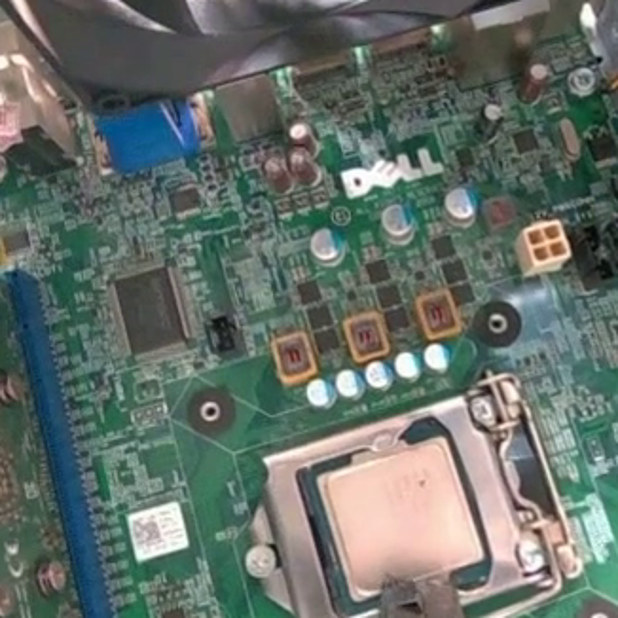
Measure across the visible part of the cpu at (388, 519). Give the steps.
Physical size ≈ 3.2 cm
Opposite edges: (335, 536), (465, 496)
Apparent size = √((465 - 335)² + (536 - 496)²) = 136 px
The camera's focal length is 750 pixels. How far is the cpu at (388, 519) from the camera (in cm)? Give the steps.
Depth = focal length · physical size / apparent size = 750 · 3.2 / 136 = 17.6 cm
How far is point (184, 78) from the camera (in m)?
0.143
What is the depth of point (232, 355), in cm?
18.7
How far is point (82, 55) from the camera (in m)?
0.128
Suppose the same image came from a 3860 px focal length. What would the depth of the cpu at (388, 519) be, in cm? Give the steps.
Depth = focal length · physical size / apparent size = 3860 · 3.2 / 136 = 90.8 cm
